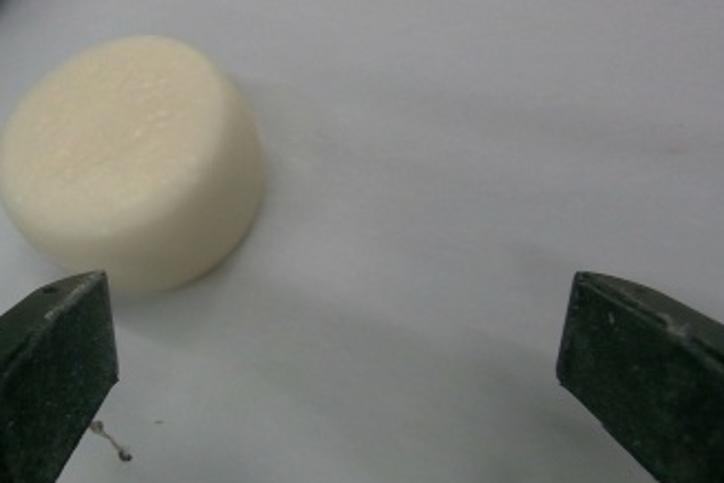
Grasp planning: width of the cream round foam puck, in m? Just the number.
Answer:
0.061
Find the depth of the cream round foam puck. In m, please. Just the number.
Answer:
0.110
